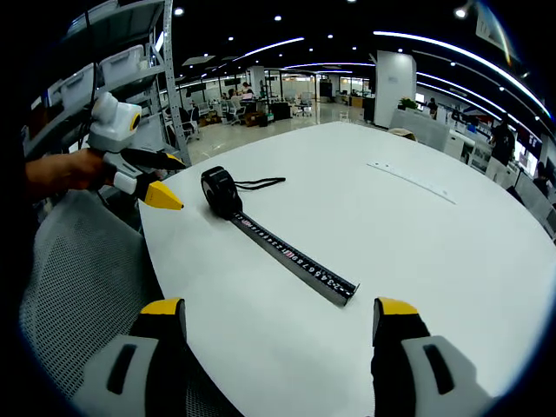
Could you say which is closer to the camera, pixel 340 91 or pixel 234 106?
pixel 234 106

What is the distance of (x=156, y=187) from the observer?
0.592 feet

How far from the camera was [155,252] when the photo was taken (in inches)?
10.62

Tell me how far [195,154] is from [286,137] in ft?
10.437

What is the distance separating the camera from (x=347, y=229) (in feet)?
0.956

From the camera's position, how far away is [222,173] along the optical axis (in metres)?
0.308

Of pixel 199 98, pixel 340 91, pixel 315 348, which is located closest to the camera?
pixel 315 348

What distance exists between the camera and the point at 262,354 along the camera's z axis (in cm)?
15.1

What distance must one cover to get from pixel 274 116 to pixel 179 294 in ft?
18.141

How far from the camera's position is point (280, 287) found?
0.219 meters

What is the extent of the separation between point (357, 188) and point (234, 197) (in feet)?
0.881

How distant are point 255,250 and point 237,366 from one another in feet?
0.547

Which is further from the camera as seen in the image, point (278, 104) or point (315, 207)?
point (278, 104)

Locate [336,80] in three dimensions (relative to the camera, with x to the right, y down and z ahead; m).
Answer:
(2.025, -4.935, 5.166)

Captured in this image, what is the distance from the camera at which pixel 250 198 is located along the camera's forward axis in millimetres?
381

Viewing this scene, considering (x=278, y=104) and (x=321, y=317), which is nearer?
(x=321, y=317)

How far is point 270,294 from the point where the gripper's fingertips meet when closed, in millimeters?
94

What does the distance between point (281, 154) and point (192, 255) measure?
0.435 m

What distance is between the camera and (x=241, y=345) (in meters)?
0.160

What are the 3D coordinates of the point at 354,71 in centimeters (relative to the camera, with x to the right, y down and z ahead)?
(260.2, -507.7, 462.5)

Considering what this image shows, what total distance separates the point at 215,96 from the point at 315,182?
6.662 meters

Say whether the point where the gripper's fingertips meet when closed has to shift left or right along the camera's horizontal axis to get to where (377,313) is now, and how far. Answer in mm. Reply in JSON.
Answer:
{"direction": "right", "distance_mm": 53}

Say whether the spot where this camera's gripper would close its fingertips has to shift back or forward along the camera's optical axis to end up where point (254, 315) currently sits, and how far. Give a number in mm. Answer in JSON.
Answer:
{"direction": "forward", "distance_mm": 64}

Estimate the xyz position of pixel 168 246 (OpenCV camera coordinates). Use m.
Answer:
(-0.203, 0.056, 0.282)

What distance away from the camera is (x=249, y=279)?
0.230 m

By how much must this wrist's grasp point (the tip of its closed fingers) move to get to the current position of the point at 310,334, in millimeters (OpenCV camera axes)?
(28, 68, 42)

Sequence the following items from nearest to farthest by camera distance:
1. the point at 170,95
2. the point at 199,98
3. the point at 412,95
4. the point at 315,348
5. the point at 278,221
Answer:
the point at 315,348 < the point at 278,221 < the point at 170,95 < the point at 412,95 < the point at 199,98
